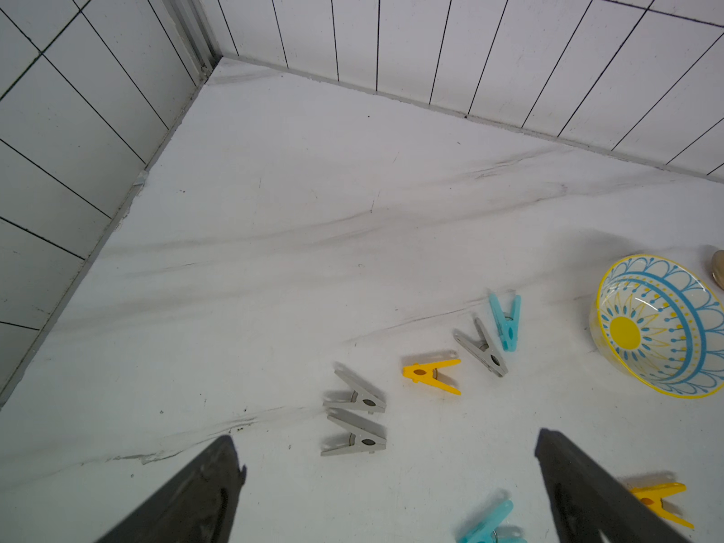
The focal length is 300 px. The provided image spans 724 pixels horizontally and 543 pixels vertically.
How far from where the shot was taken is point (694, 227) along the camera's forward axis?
0.350 meters

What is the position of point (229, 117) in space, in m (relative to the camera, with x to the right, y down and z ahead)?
(-0.168, -0.185, 0.402)

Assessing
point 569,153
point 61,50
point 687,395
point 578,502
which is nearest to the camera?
point 578,502

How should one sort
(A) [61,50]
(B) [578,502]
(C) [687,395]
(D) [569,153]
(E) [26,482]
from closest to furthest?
(B) [578,502], (C) [687,395], (E) [26,482], (A) [61,50], (D) [569,153]

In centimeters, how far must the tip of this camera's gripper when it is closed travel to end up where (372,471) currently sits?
20.0

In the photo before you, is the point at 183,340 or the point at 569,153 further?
the point at 569,153

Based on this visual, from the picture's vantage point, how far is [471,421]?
0.275m

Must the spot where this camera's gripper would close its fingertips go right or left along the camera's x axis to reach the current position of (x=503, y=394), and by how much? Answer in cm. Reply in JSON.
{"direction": "right", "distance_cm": 13.0}

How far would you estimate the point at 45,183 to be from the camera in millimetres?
324

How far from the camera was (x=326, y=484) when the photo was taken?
0.258 metres

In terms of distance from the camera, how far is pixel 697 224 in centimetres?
35.2

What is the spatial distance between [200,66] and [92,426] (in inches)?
17.40

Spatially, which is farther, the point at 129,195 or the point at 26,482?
the point at 129,195

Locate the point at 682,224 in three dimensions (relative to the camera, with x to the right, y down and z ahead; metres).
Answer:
(0.395, -0.055, 0.352)

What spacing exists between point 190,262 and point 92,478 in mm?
185

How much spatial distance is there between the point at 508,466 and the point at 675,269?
0.776 feet

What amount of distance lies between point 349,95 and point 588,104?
30.8 cm

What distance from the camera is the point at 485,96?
1.309 ft

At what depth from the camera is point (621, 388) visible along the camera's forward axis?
28.5 centimetres

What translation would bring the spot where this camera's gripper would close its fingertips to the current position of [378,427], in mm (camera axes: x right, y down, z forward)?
(10, 81, 179)

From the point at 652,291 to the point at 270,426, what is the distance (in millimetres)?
392

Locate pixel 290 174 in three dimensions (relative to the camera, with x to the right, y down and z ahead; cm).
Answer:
(-8.4, -10.8, 37.1)

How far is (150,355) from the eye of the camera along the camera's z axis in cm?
29.6

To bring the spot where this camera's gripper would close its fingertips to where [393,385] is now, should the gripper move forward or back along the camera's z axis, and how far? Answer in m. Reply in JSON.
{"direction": "forward", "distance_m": 0.191}

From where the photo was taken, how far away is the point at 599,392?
0.284 metres

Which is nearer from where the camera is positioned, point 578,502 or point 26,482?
point 578,502

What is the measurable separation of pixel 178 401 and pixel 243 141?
28.2cm
